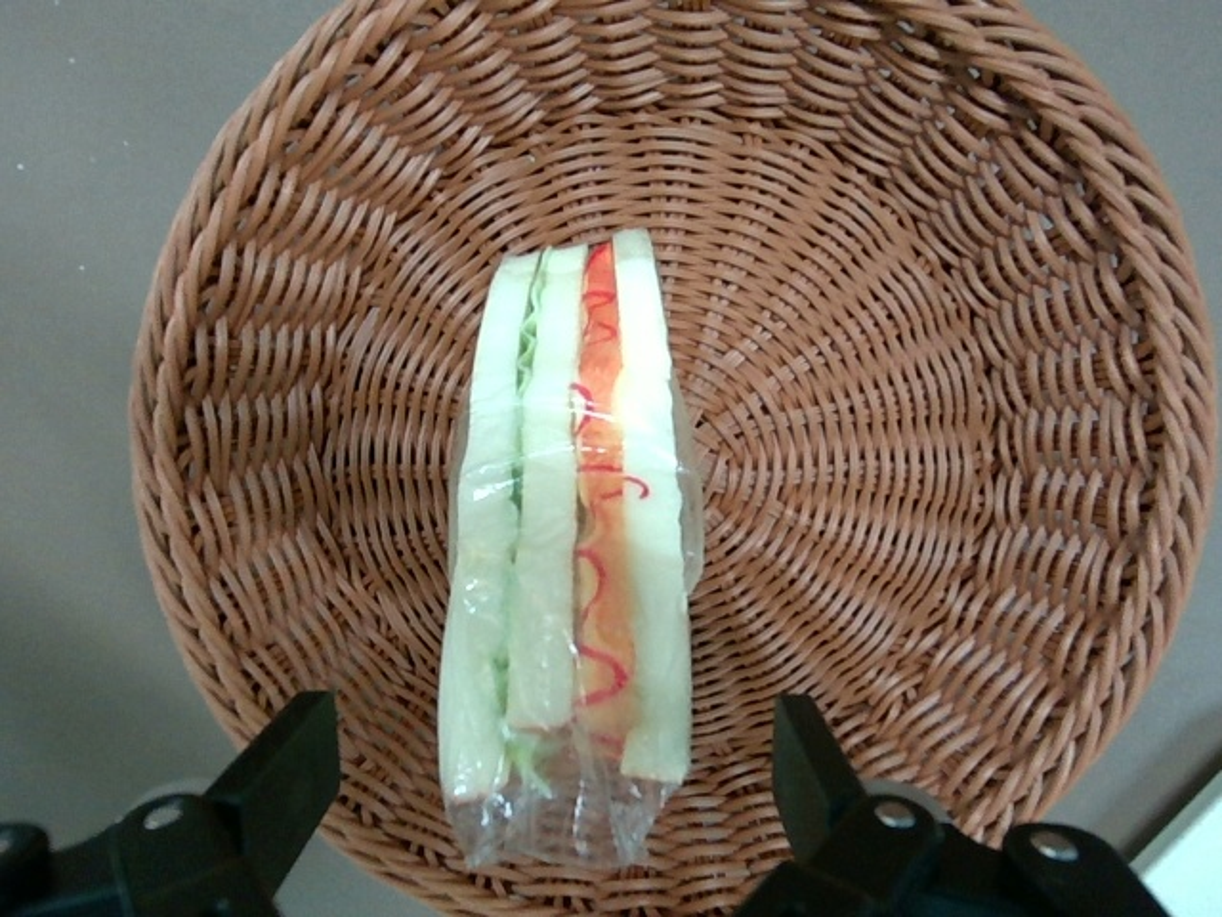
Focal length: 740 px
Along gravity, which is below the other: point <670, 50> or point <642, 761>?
point <670, 50>
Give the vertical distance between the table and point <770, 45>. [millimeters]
37
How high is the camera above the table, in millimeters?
253
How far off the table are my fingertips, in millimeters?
99
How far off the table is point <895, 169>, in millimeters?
20
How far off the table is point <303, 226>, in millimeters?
38
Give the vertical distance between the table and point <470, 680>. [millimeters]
119
